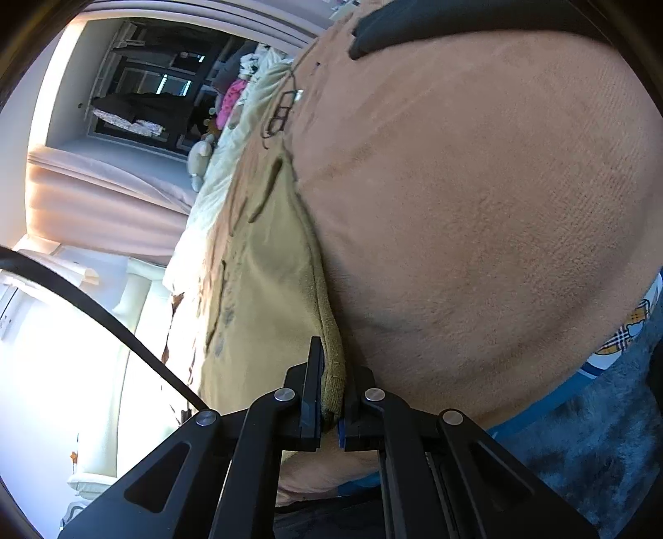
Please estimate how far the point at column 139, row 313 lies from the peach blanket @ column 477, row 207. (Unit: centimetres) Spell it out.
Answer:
one hundred ninety-eight centimetres
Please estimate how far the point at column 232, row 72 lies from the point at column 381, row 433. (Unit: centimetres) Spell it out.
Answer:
two hundred four centimetres
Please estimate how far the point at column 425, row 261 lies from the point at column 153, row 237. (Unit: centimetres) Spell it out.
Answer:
two hundred eight centimetres
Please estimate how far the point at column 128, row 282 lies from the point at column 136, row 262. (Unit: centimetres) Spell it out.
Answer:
nineteen centimetres
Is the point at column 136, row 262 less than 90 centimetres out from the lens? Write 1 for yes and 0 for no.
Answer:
0
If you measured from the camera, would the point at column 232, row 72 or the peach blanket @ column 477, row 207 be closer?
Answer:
the peach blanket @ column 477, row 207
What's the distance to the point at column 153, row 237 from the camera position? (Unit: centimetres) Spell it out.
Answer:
one hundred sixty-six centimetres
